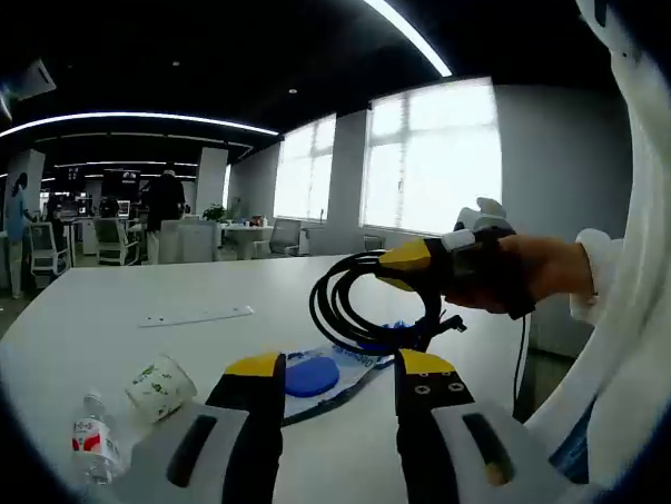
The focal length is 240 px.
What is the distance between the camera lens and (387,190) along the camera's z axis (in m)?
2.774

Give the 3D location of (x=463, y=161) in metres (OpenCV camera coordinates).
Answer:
(1.320, -0.931, 2.040)

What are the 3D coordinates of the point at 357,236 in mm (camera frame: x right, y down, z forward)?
(292, -205, 3070)

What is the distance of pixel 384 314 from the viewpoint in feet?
2.013

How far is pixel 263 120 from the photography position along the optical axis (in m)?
3.917

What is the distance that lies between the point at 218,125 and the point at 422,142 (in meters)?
4.207

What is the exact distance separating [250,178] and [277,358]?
6.226 m

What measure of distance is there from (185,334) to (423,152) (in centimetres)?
271.5

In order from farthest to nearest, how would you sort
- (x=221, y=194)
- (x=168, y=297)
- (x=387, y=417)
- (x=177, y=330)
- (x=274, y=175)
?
(x=221, y=194), (x=274, y=175), (x=168, y=297), (x=177, y=330), (x=387, y=417)

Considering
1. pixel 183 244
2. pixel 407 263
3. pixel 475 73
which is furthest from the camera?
pixel 475 73

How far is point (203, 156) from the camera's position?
4929mm

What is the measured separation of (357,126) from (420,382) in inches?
137.24

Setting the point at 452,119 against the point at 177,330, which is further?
the point at 452,119

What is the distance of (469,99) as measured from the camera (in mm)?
1871

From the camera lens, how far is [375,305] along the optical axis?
0.678 m

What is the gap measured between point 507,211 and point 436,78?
1.828 m

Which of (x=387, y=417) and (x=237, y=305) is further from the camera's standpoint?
(x=237, y=305)

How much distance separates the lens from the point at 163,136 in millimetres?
3792

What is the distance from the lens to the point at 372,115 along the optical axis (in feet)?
9.456

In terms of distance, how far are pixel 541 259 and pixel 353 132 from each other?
11.118ft

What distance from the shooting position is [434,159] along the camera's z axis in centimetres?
228.6

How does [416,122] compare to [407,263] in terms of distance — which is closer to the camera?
[407,263]

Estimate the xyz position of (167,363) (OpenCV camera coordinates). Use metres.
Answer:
(-0.208, 0.137, 0.210)
